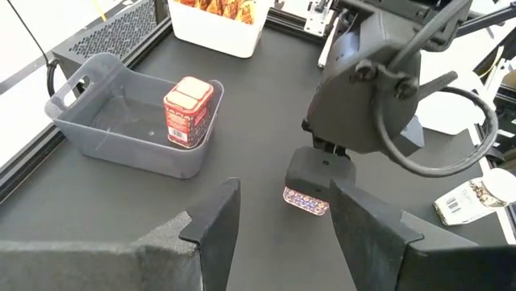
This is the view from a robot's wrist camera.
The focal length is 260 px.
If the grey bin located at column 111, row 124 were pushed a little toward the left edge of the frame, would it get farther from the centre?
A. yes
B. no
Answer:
A
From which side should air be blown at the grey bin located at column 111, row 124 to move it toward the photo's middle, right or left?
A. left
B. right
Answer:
A
